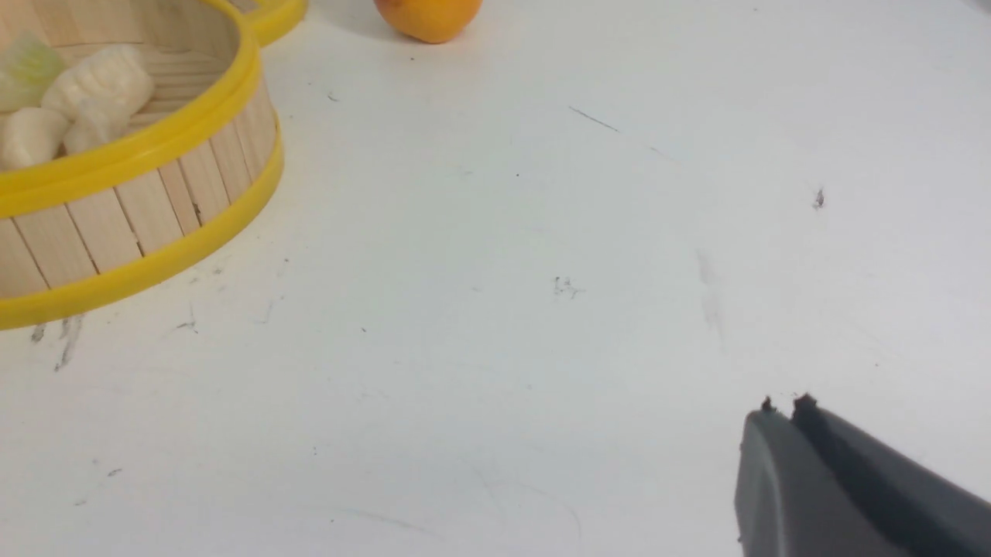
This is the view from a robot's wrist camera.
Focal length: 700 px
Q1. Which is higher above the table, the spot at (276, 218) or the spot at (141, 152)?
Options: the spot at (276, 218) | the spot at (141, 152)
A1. the spot at (141, 152)

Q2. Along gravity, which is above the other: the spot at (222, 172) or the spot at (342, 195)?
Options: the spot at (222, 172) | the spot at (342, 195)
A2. the spot at (222, 172)

